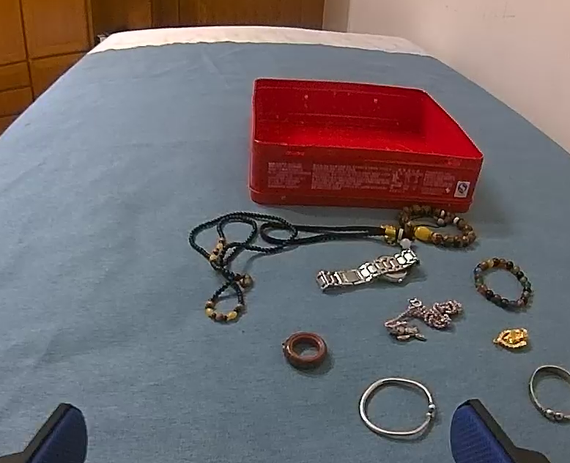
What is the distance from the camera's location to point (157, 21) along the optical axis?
8.098ft

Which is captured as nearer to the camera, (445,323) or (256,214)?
(445,323)

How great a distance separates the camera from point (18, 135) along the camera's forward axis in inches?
24.00

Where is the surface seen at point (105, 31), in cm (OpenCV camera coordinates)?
(-100.0, -116.1, 222.9)

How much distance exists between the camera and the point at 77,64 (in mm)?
956

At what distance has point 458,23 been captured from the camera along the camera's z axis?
1160 millimetres

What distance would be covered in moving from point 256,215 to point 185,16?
2.618m

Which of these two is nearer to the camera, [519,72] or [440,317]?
[440,317]

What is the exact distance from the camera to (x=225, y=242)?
0.399 m

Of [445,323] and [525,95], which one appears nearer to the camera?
[445,323]

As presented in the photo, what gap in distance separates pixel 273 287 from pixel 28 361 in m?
0.202

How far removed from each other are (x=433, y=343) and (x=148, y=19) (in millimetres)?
2546

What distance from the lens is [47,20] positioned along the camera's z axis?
1.925 m

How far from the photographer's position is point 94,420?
24.9 centimetres

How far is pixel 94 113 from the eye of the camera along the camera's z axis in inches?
26.52

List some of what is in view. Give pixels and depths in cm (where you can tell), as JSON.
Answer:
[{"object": "bangles", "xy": [396, 406]}, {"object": "open red tin box", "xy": [360, 163], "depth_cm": 44.2}, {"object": "blue cloth", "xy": [122, 290], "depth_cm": 34.7}]

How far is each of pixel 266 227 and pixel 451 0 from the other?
115.1cm

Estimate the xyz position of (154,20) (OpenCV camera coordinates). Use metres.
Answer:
(-0.764, -1.285, 2.407)
